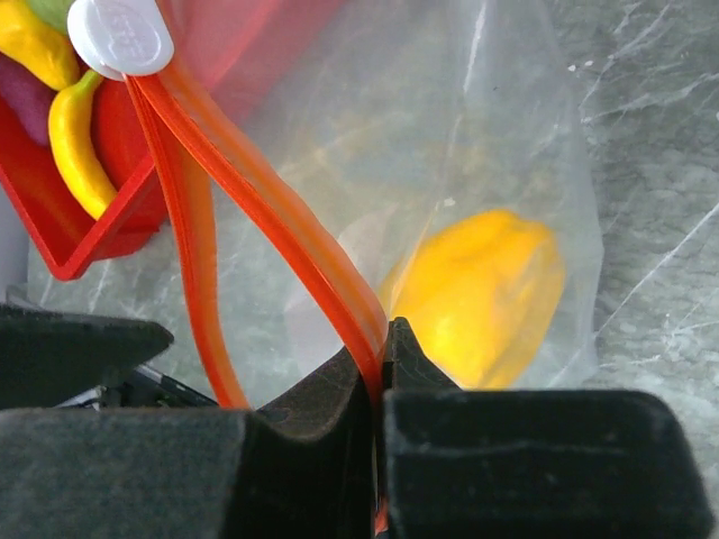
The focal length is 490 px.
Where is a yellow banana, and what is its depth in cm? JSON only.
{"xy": [70, 111], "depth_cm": 47.9}
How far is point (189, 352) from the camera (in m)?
0.497
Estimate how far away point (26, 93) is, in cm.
48.7
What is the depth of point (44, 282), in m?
0.584
